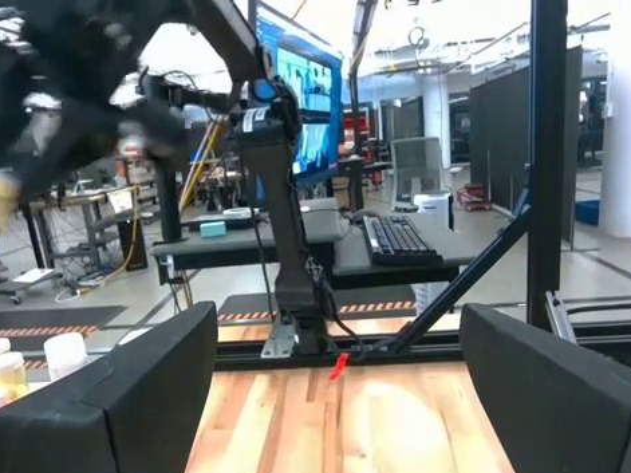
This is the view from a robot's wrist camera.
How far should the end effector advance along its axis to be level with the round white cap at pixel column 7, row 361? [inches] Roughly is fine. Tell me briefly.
8in forward.
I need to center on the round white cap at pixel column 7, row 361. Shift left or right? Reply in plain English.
Left for the round white cap at pixel column 7, row 361.
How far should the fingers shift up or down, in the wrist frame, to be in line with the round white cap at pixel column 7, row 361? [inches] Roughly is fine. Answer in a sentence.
Jog 6in down.
